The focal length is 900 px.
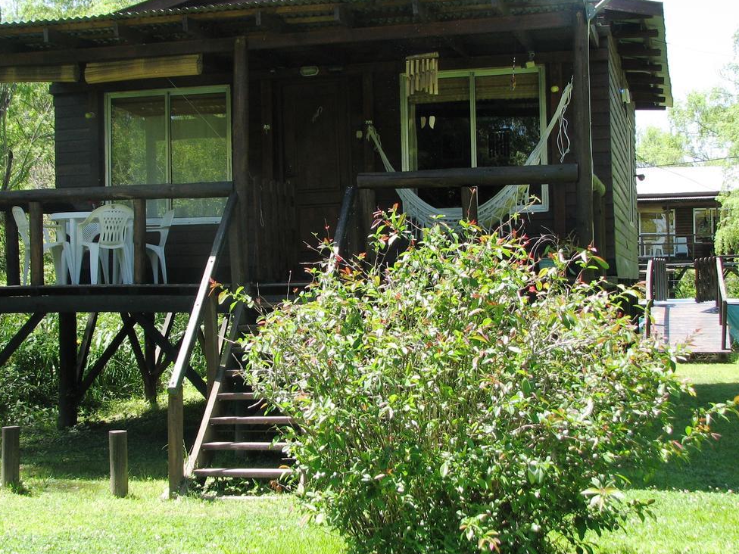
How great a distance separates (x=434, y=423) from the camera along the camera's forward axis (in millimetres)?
4196

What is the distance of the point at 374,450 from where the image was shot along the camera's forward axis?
428 cm

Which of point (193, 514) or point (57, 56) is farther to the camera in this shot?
point (57, 56)

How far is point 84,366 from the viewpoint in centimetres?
1203

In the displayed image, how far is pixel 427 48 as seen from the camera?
9983mm

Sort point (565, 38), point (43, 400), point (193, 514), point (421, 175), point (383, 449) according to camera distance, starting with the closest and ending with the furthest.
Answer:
point (383, 449)
point (193, 514)
point (421, 175)
point (565, 38)
point (43, 400)

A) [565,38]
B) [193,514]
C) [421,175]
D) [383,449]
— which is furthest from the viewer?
[565,38]

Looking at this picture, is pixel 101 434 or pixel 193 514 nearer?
pixel 193 514

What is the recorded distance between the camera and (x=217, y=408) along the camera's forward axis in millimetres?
7475

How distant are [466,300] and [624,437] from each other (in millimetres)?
973

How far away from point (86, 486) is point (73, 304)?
76.1 inches

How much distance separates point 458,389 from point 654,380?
96cm

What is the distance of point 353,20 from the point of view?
8287mm

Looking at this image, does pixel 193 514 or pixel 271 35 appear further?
pixel 271 35

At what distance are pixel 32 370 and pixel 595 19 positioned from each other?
901cm

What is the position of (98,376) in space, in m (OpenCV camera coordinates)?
(-3.99, 1.47, 13.08)

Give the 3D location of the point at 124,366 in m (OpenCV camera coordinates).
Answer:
(-3.87, 1.42, 14.05)

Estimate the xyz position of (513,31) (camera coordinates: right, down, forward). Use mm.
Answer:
(1312, -2237, 8151)

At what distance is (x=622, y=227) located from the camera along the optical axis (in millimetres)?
11500

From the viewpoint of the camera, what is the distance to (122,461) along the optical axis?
7007mm

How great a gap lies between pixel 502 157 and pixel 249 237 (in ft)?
10.2

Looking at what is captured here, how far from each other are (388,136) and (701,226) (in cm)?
2286

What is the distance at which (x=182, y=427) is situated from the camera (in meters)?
6.81
